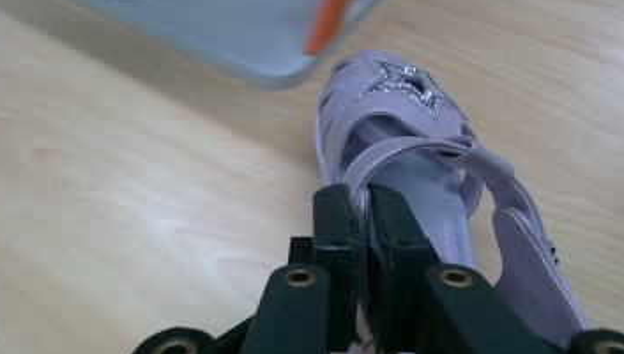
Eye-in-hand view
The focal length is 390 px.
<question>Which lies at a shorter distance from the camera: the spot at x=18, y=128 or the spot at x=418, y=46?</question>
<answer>the spot at x=18, y=128</answer>
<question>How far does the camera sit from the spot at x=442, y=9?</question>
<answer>12.0 in</answer>
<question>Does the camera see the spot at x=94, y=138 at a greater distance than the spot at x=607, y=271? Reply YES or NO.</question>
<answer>YES</answer>
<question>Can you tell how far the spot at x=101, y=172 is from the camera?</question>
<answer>8.2 in</answer>
